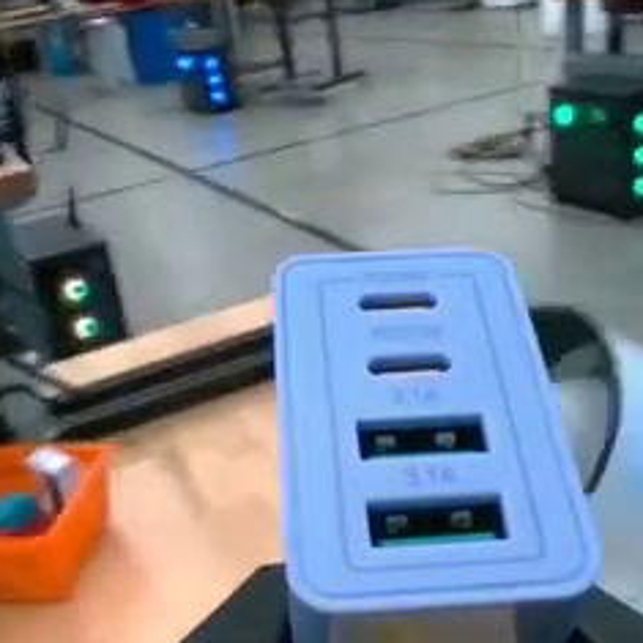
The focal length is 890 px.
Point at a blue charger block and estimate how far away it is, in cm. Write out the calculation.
Pixel: (436, 518)
Edges: (284, 537), (590, 516)
Apparent span = sqrt((590 - 284)**2 + (537 - 516)**2) = 307 px
Actual span ~ 2.8 cm
Distance from the camera = focal length * actual span / apparent span = 890 * 2.8 / 307 = 8.1 cm
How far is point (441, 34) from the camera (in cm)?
656.0
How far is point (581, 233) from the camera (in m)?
3.442
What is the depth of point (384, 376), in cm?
9.0
